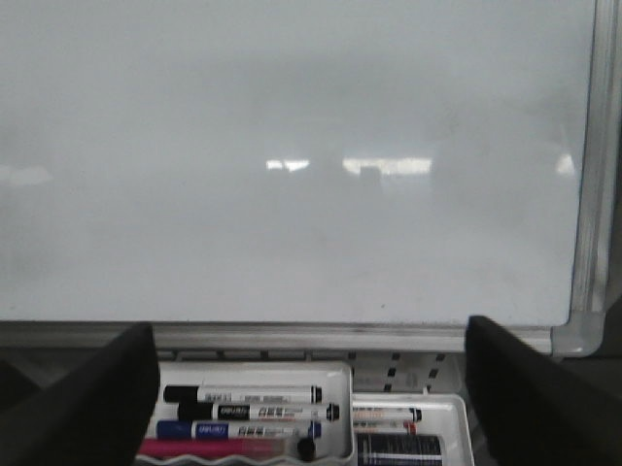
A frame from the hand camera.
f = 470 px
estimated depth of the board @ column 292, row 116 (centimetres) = 28.1
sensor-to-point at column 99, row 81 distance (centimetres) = 27.9
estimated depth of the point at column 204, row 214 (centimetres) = 29.5
